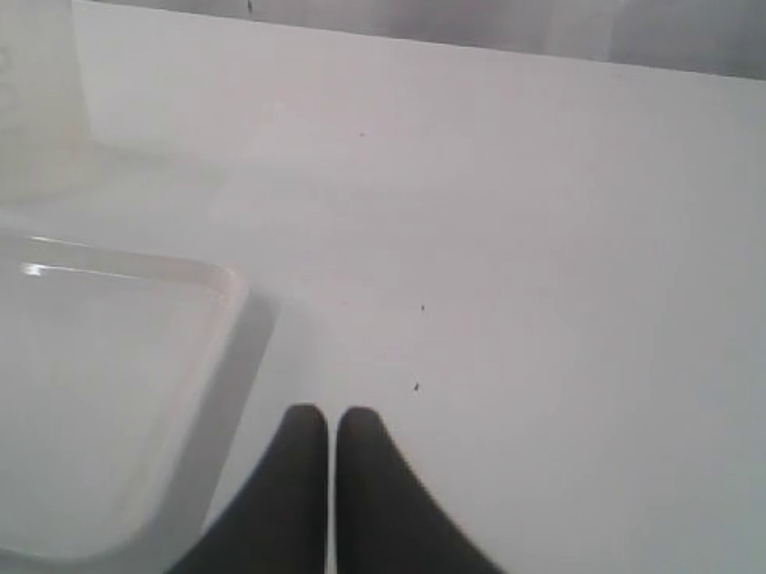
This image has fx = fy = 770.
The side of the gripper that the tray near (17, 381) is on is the left.
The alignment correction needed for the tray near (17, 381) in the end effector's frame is 13.6 cm left and 9.2 cm down.
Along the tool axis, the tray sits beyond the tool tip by 20.9 cm.
